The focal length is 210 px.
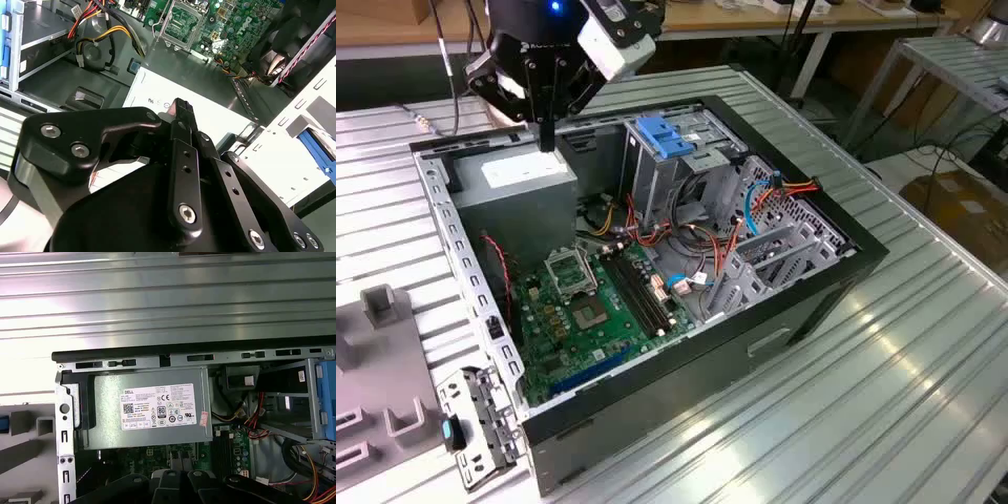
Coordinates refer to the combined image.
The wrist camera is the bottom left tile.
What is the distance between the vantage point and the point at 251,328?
15.26 inches

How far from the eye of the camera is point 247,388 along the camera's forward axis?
22.1cm

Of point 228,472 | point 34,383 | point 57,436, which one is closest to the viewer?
point 57,436

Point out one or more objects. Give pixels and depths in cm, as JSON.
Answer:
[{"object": "power-supply box", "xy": [153, 410], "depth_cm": 21.6}]

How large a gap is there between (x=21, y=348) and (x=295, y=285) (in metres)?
0.53

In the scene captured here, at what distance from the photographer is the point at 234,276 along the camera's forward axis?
1.286 ft

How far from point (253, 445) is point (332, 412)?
0.590ft

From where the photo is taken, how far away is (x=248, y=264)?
1.293 ft

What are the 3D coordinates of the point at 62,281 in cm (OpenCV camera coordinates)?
(-19.7, -18.6, 38.3)

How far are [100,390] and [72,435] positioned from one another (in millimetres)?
51

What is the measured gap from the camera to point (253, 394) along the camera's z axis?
1.191ft

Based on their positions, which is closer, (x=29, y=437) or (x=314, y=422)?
(x=314, y=422)

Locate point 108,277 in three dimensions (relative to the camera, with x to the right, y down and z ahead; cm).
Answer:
(-11.2, -19.4, 38.6)

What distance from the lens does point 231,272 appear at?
39.2cm

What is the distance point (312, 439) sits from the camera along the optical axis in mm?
217

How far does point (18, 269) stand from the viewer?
1.255ft

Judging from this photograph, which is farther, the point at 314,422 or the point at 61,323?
the point at 61,323

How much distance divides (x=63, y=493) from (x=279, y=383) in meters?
0.28
